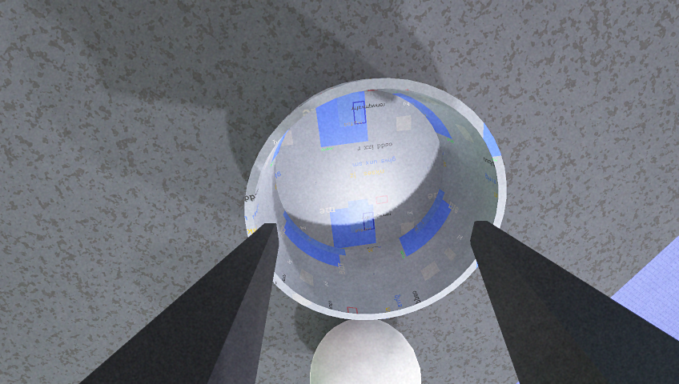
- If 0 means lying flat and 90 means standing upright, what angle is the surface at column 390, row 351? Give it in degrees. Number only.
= 75
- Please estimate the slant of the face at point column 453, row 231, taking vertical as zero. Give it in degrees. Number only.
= 5
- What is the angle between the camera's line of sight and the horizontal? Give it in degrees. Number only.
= 68
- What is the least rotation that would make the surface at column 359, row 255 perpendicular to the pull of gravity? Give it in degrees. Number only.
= 84
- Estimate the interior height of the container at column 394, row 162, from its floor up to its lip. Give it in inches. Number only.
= 2.0
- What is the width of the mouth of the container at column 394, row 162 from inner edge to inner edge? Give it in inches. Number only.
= 4.1
